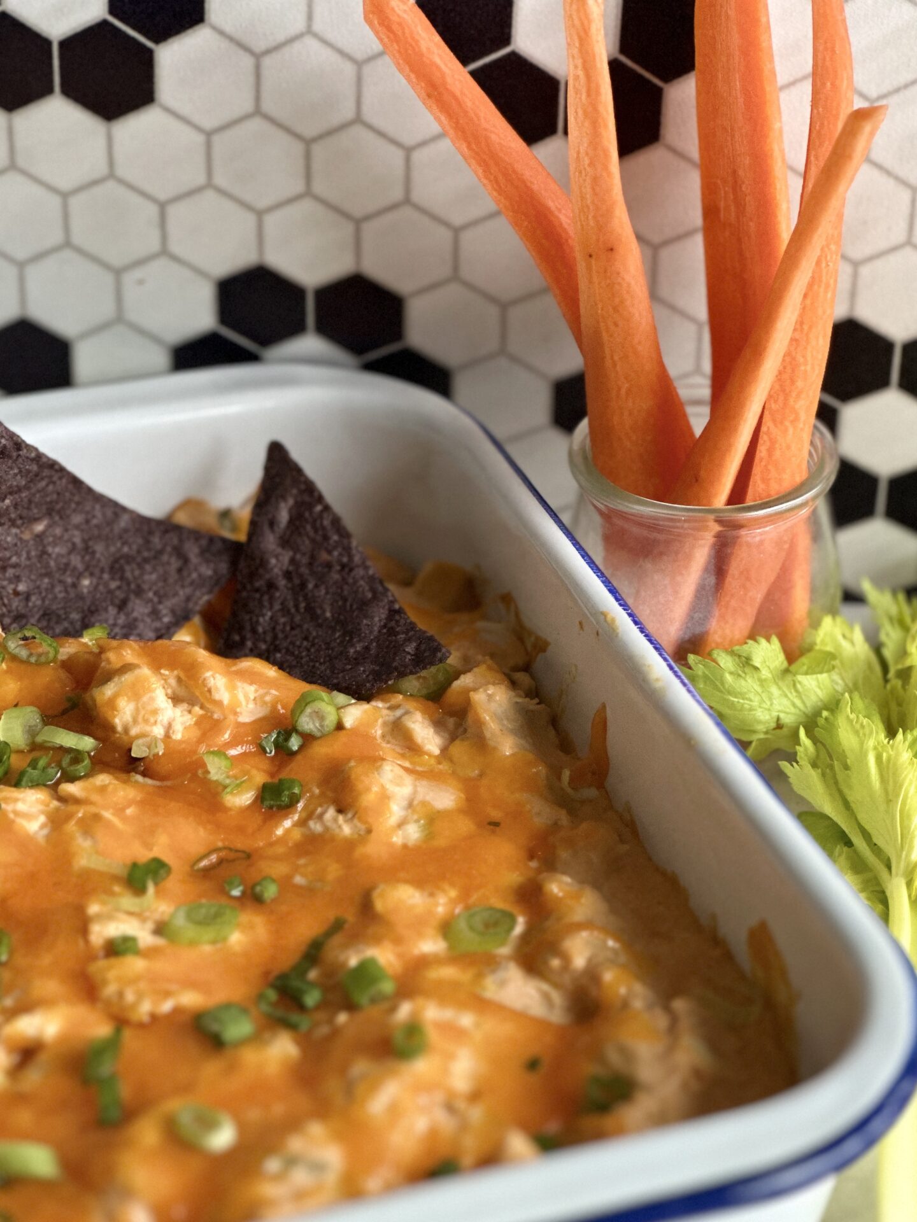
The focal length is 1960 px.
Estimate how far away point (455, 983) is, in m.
0.333
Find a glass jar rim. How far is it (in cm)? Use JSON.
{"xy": [733, 513], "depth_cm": 41.1}
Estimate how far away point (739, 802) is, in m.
0.339
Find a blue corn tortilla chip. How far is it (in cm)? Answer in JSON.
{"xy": [317, 596], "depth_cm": 42.2}
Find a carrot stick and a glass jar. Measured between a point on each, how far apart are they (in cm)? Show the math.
Carrot stick: pixel (752, 385), depth ≈ 39.9 cm
Glass jar: pixel (714, 555), depth ≈ 41.7 cm
Offset across the image ≈ 3.4 cm
Depth offset = 41.7 - 39.9 = 1.8 cm
Total distance = √(offset across the image² + depth offset²) = √(3.4² + 1.8²) = 3.8 cm
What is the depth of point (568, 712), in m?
0.399
